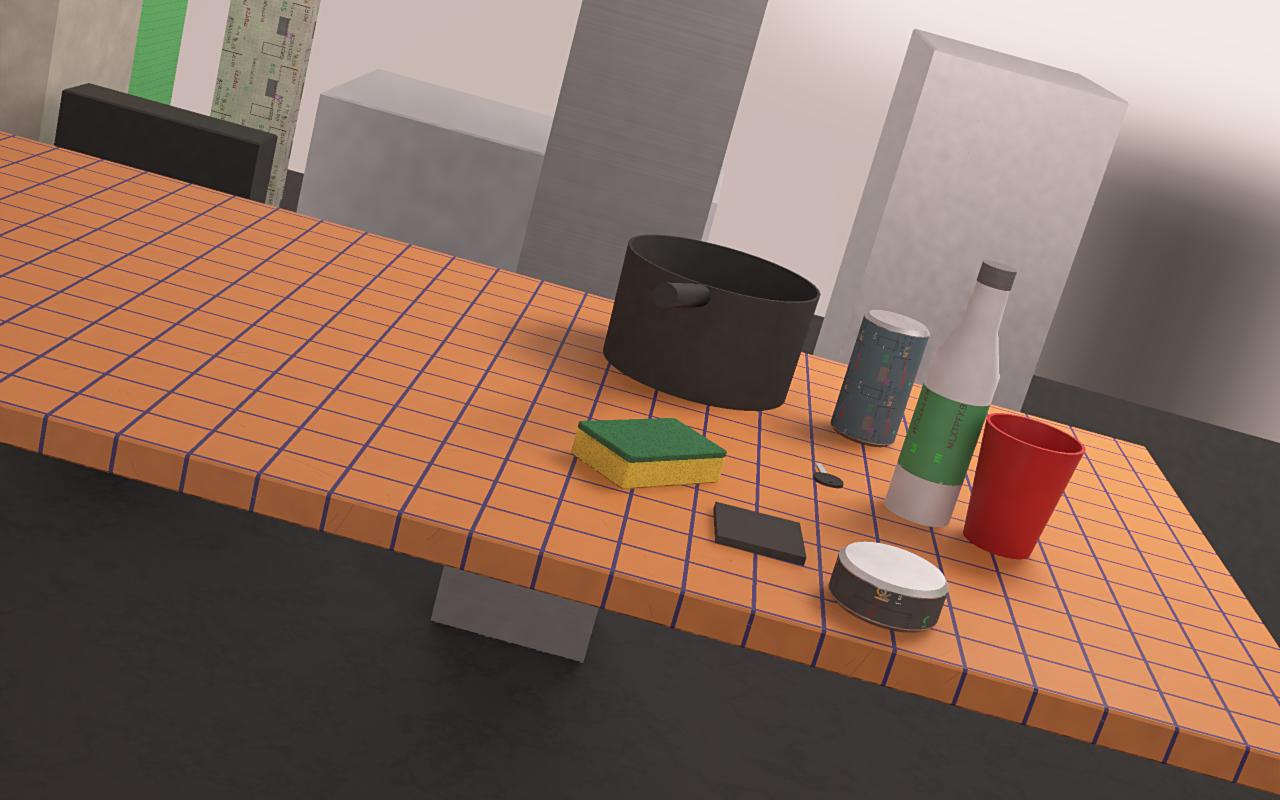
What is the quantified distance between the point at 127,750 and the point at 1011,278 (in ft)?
5.12

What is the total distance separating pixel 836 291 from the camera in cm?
376.6

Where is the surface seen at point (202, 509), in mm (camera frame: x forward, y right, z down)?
(3159, -845, 211)

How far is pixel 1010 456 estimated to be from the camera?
53.84 inches

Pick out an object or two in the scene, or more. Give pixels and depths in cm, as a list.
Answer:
- cup (1018, 483): 137.1 cm
- tile (758, 533): 128.3 cm

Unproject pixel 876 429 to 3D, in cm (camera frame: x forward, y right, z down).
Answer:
(158.8, 22.9, 2.9)

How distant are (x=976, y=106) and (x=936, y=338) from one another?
47.2 cm

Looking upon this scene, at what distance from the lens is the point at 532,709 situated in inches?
108.95

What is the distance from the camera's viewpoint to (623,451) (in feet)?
4.31

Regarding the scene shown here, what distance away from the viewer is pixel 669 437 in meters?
1.37

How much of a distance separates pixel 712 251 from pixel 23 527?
169.9 centimetres

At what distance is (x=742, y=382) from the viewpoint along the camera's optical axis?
5.198ft

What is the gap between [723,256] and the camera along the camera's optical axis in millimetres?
1736

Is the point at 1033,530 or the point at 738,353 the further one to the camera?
the point at 738,353

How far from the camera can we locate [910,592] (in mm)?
1179

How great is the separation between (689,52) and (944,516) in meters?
1.39

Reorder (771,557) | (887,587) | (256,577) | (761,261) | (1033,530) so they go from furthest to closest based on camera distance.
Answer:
(256,577)
(761,261)
(1033,530)
(771,557)
(887,587)

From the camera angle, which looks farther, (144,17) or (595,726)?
(144,17)
